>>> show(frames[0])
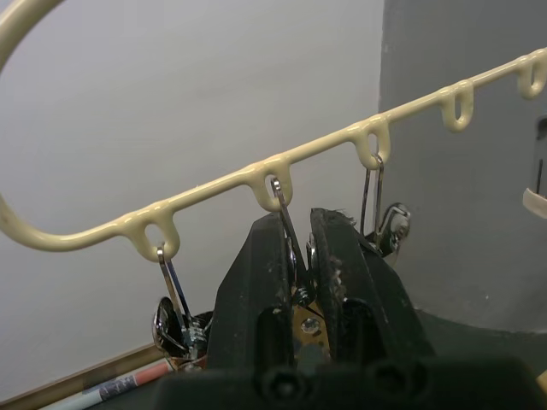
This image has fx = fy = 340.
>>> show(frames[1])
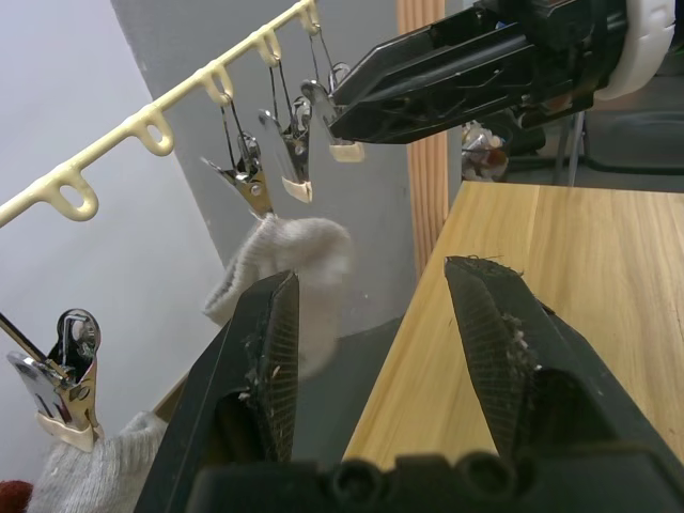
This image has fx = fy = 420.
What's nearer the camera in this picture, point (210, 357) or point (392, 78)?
point (210, 357)
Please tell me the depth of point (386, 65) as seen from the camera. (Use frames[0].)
87.8 centimetres
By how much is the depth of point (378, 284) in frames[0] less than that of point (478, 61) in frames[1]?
6.4 centimetres
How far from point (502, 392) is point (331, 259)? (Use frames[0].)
3.7 centimetres
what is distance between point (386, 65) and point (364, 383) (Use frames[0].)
95.3 centimetres
